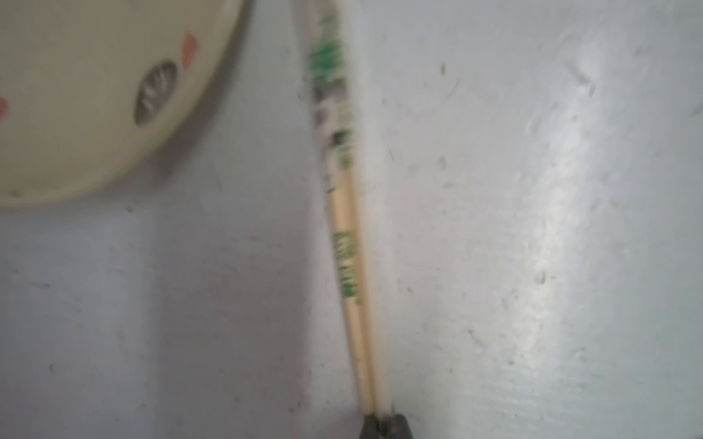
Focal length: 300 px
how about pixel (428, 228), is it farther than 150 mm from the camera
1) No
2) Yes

1)

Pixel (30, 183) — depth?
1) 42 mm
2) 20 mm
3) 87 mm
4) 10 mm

3)

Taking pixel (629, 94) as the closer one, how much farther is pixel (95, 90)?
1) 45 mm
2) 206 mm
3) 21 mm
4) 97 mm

3)

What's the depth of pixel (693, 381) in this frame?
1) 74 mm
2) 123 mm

1)

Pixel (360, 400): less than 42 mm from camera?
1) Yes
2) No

2)

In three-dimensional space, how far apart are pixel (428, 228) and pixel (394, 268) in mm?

15 mm

